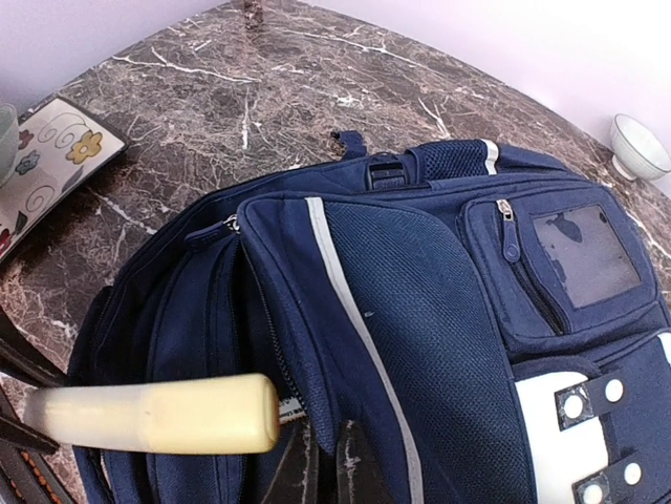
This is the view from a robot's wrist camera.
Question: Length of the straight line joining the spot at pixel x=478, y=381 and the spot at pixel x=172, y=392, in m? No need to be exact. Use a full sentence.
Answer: distance from the spot at pixel x=478, y=381 to the spot at pixel x=172, y=392 is roughly 0.13 metres

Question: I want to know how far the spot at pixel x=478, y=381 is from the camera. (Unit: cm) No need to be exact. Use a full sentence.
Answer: The spot at pixel x=478, y=381 lies at roughly 15 centimetres from the camera.

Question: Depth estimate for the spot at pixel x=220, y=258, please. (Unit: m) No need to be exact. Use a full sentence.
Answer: The spot at pixel x=220, y=258 has a depth from the camera of 0.19 metres.

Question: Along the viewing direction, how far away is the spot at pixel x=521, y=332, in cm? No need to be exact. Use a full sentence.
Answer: The distance between the lens and the spot at pixel x=521, y=332 is 19 centimetres.

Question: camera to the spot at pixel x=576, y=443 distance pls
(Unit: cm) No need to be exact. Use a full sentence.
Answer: The camera is separated from the spot at pixel x=576, y=443 by 16 centimetres.

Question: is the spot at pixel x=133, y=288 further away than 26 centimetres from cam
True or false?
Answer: false

